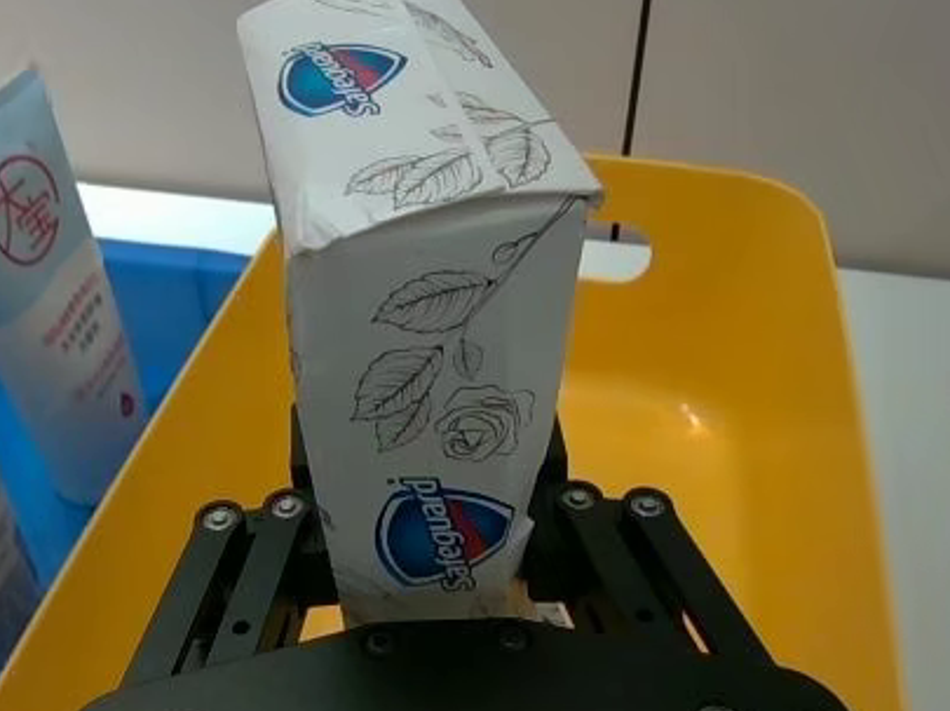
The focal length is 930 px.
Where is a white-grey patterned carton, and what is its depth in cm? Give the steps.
Location: (430, 191)
Edges: (290, 314), (575, 270)
Apparent size = √((575 - 290)² + (314 - 270)²) = 288 px
Physical size ≈ 3.5 cm
Depth = focal length × physical size / apparent size = 930 × 3.5 / 288 = 11.3 cm
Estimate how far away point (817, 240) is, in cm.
31.9
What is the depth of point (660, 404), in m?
0.417
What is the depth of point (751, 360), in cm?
37.1
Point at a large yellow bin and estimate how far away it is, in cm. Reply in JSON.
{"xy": [707, 374], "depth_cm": 39.9}
